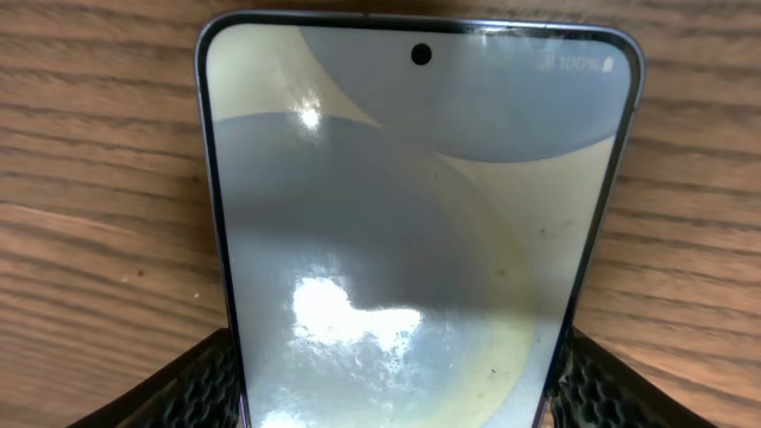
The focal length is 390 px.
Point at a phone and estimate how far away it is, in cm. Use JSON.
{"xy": [416, 136], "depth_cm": 7.0}
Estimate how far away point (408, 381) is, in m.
0.09
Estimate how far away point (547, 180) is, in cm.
7.2
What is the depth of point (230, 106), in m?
0.07
